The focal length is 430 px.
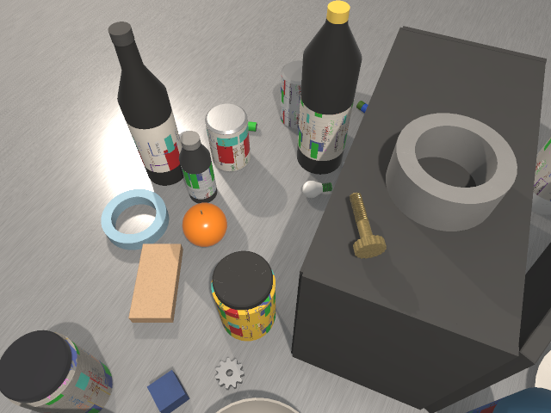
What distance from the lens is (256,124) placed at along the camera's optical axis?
869 millimetres

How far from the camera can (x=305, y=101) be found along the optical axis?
68.7cm

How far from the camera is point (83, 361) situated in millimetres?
514

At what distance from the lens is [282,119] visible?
0.871m

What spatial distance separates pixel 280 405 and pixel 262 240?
275mm

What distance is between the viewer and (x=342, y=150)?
0.781 metres

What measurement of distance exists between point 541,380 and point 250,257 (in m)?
0.436

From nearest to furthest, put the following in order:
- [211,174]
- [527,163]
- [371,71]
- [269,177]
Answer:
[527,163] → [211,174] → [269,177] → [371,71]

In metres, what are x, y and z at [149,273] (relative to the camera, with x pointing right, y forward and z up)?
(-0.199, 0.677, -0.105)

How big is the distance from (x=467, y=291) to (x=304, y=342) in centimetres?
23.7

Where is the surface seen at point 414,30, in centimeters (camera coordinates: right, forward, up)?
(19.1, 58.9, 24.2)

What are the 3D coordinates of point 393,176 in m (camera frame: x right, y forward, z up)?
(0.115, 0.421, 0.029)

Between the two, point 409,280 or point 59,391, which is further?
point 59,391

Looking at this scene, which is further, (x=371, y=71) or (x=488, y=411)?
(x=371, y=71)

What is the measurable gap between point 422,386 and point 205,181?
0.446 metres

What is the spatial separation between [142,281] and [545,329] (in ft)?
1.749

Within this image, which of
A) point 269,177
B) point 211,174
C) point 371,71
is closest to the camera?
point 211,174

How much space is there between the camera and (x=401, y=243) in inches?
16.03

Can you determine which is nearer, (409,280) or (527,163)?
(409,280)

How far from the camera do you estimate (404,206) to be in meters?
0.419

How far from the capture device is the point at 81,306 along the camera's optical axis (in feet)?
2.196

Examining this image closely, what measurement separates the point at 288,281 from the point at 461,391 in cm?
29.7

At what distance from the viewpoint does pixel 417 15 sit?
1.090 meters
